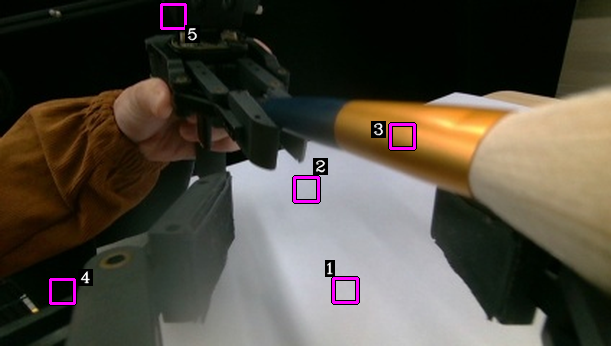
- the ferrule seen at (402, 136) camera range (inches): 3
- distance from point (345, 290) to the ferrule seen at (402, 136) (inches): 7
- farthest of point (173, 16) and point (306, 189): point (306, 189)
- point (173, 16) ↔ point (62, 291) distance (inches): 14
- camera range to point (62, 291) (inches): 14
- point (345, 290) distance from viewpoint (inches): 9
